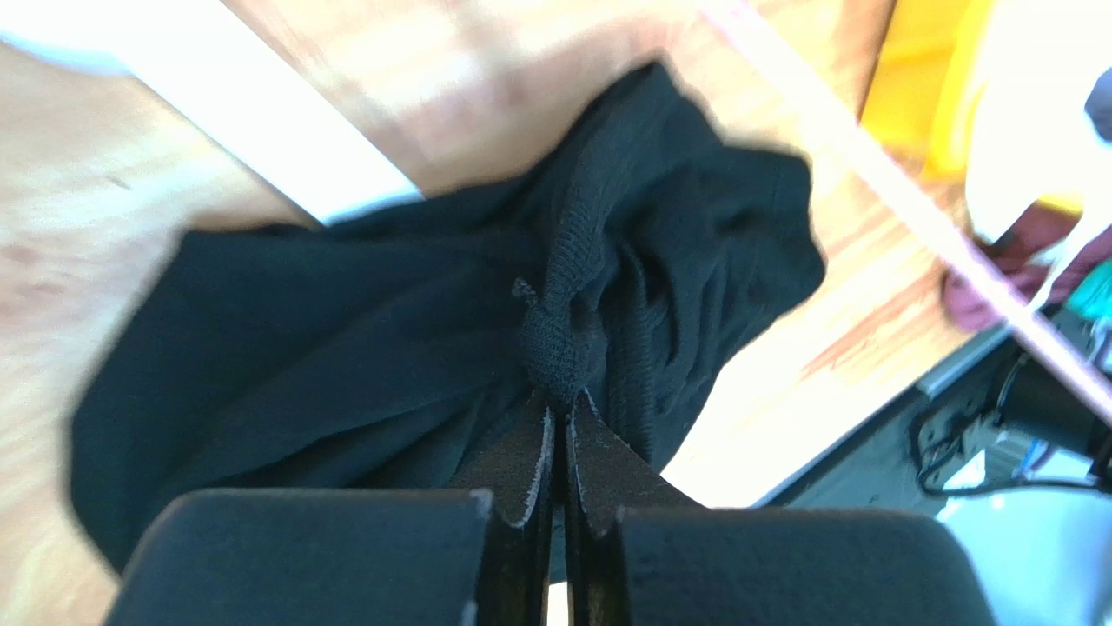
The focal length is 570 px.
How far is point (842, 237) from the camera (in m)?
0.308
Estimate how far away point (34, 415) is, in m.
0.178
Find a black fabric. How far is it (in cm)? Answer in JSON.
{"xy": [326, 362], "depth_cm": 18.5}
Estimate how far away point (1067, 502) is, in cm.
52.6
